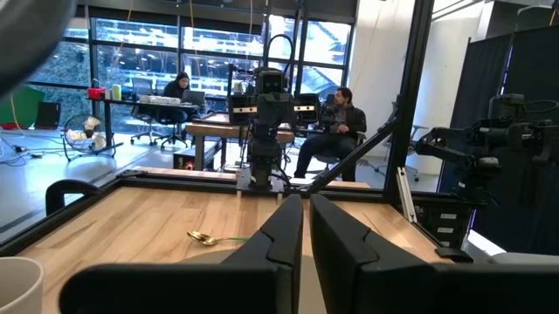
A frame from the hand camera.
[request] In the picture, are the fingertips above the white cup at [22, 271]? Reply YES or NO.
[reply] YES
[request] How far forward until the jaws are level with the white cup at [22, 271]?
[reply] 0.101m
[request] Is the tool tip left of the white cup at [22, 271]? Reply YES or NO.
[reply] NO
